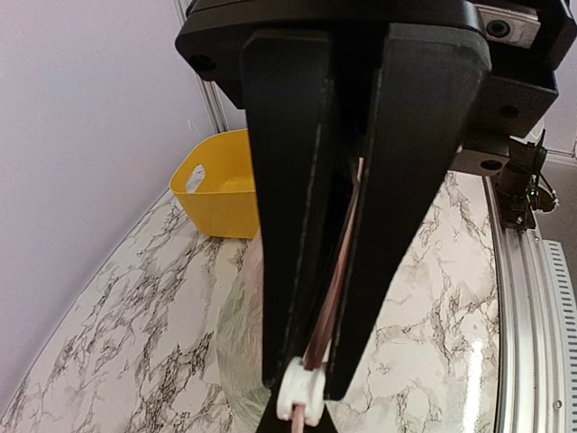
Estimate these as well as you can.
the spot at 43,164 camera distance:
42.3 centimetres
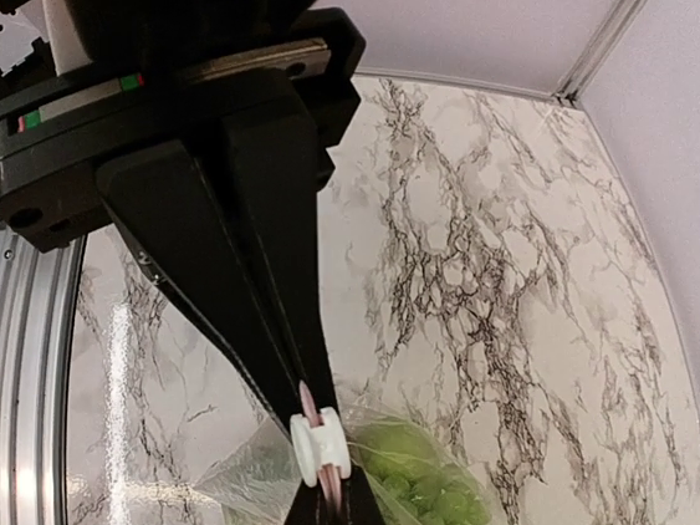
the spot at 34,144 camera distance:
6.8 centimetres
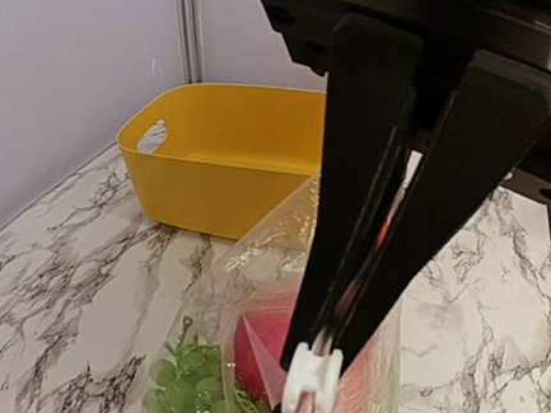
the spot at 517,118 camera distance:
7.1 centimetres
